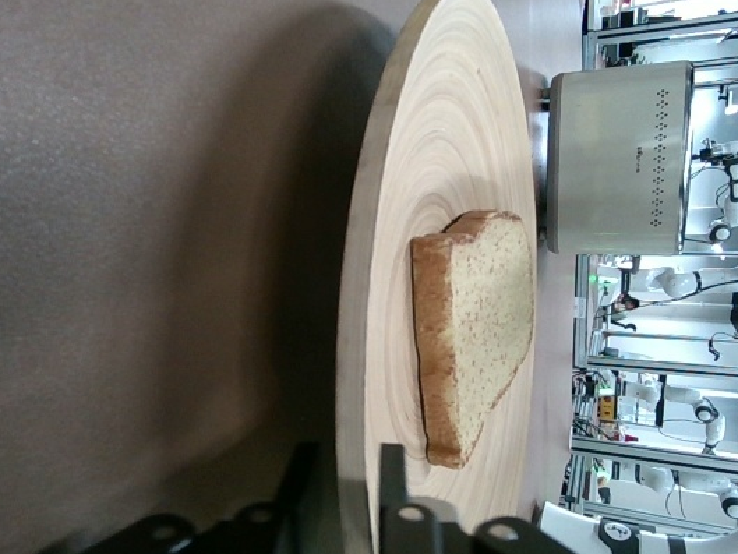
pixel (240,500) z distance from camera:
16.3 cm.
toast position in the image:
(476,327)
